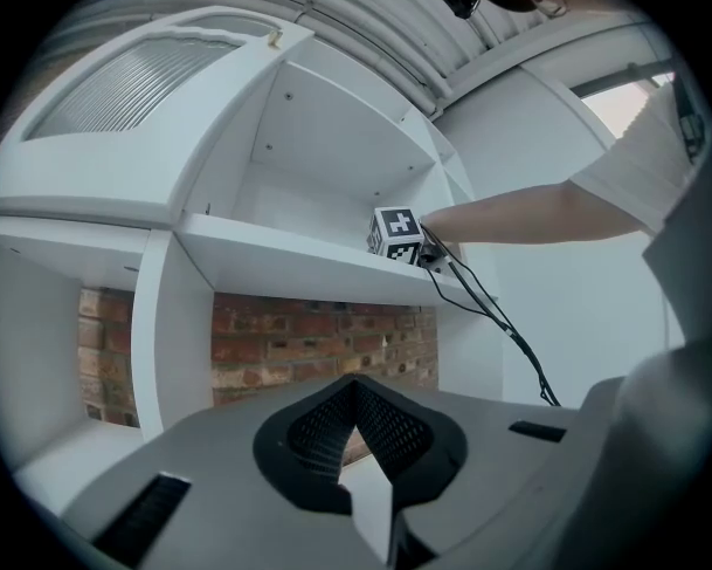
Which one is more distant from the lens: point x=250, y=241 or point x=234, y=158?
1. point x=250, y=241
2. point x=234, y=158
2.
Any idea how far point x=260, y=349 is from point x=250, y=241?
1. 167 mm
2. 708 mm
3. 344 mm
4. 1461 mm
3.
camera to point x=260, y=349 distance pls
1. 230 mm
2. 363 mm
2.
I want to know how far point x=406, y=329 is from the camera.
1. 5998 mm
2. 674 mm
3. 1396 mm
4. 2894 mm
2.
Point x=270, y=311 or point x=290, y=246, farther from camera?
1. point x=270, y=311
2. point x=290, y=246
1.
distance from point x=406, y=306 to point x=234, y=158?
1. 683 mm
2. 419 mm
1.
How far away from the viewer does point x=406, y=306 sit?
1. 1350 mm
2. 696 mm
2.
